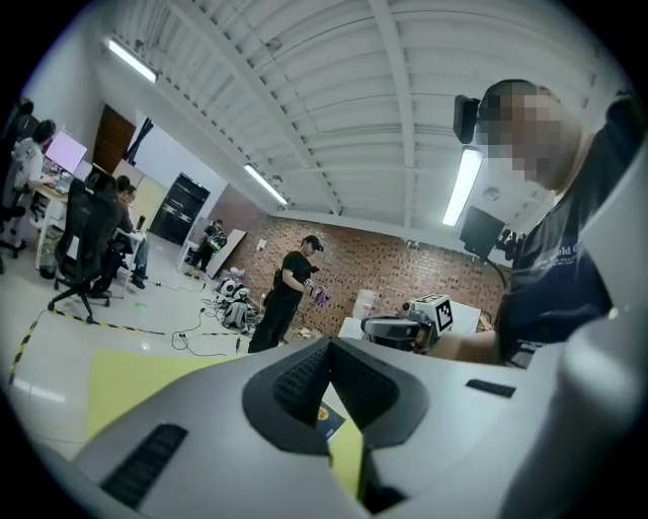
Input: Is it the case that point x=455, y=255 lies farther from the camera than point x=387, y=221?
A) No
B) Yes
Output: A) No
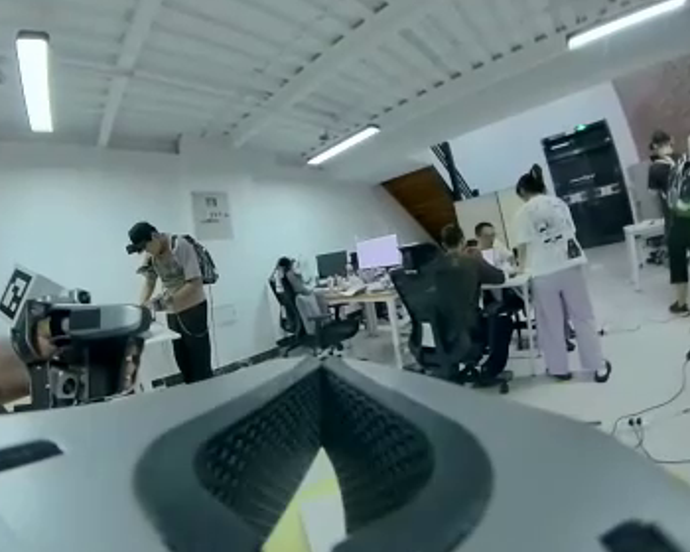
Input: Is it the case that point x=468, y=113 lies farther from the camera than point x=450, y=347?
A) No
B) Yes
Output: B) Yes
